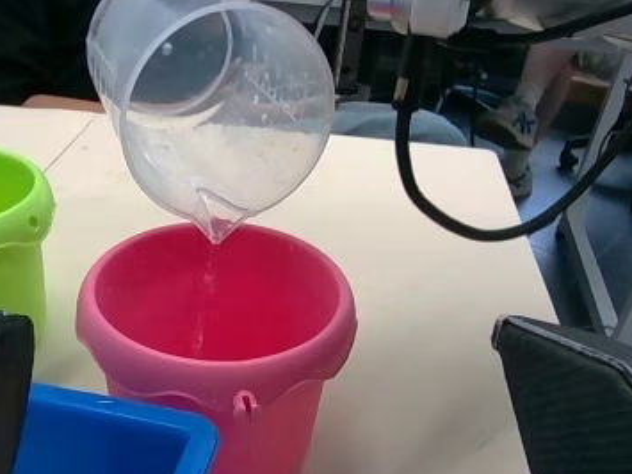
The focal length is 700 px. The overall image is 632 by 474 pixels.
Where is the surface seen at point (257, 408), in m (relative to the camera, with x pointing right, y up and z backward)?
(-0.022, -0.065, -0.259)

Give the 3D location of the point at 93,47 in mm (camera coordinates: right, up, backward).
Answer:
(-102, 86, -318)

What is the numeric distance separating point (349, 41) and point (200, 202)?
95mm

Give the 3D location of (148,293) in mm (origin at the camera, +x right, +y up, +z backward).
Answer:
(-79, -27, -326)

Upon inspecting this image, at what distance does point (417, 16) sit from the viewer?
283 millimetres

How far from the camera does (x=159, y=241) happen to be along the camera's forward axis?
0.325 m

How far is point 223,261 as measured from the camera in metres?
0.339

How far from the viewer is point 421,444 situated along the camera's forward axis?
0.352m

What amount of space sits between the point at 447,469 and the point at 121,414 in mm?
179

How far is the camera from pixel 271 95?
0.309 meters

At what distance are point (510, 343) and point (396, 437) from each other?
26.7 cm

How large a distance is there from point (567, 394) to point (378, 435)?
28.2cm

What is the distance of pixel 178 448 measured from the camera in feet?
0.755

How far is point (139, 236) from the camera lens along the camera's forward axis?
0.318 m

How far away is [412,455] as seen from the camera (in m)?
0.346

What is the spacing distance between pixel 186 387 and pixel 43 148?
472mm

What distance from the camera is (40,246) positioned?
0.363 metres
